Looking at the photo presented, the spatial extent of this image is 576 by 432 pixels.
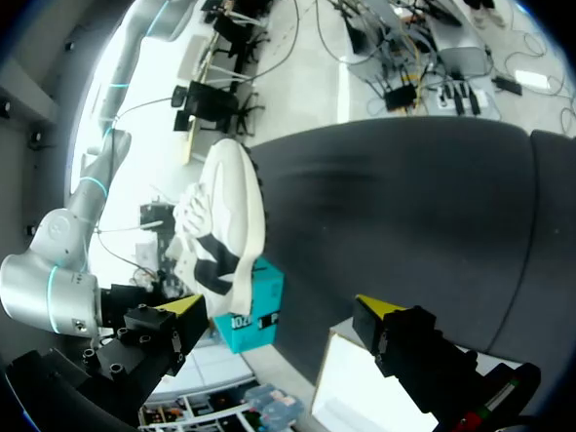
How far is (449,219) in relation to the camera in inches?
9.59

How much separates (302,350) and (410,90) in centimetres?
123.3

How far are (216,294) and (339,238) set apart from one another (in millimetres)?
273

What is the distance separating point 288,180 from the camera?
581 mm

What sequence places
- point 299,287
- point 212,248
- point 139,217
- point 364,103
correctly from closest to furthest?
point 212,248
point 299,287
point 364,103
point 139,217

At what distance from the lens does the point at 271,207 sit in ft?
2.133

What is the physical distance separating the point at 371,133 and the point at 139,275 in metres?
3.524

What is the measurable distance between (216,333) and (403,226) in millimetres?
3584

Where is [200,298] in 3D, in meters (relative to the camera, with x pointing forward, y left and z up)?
(0.101, 0.049, -0.046)

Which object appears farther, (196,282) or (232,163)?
(196,282)

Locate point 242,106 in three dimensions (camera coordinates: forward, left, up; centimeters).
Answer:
(270.5, 66.9, 162.9)

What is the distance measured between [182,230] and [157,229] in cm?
275.8

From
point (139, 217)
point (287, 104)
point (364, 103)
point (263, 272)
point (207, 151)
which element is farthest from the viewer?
point (207, 151)

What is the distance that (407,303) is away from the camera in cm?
29.1

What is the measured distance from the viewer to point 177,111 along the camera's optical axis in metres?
2.434

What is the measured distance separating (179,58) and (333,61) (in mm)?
2835

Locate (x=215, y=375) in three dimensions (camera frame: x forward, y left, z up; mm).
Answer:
(2214, 1046, -2349)

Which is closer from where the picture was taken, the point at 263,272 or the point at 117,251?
the point at 263,272

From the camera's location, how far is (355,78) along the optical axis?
1.143 metres

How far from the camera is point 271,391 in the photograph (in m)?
1.845

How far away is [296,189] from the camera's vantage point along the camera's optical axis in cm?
54.9

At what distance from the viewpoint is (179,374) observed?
200.5 cm

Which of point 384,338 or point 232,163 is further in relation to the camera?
point 232,163
